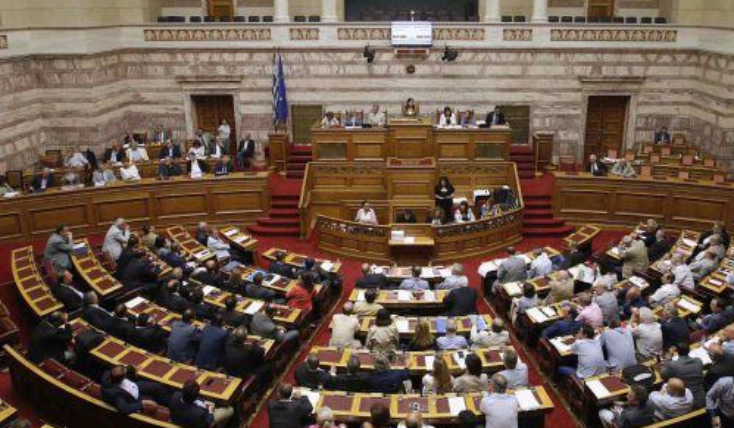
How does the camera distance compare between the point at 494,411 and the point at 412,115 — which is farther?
the point at 412,115

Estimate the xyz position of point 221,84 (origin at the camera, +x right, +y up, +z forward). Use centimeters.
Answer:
(-452, 407, 1867)

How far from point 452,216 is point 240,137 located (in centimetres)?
829

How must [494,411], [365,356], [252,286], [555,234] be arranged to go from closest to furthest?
[494,411] → [365,356] → [252,286] → [555,234]

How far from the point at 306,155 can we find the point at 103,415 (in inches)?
432

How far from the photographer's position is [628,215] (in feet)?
48.2

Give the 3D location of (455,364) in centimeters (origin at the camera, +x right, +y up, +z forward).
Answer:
(117, -195, 783)

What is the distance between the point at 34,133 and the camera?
16.7 metres

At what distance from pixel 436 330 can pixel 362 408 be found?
2.20m

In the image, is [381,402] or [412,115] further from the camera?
[412,115]

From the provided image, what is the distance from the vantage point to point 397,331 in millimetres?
8787

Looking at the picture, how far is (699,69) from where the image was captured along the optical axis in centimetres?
1724

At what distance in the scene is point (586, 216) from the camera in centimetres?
1494

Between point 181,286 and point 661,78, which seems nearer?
point 181,286

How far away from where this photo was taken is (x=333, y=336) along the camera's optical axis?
8891 mm

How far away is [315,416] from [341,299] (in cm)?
470

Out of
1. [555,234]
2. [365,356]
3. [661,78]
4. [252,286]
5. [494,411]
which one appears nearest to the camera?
[494,411]

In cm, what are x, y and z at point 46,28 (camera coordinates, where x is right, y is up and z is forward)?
(-861, 503, 1637)

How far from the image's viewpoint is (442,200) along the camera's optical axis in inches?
569

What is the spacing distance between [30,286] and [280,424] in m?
5.99

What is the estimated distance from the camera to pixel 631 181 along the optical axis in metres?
14.5

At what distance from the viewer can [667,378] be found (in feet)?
22.3

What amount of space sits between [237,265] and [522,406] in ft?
21.2
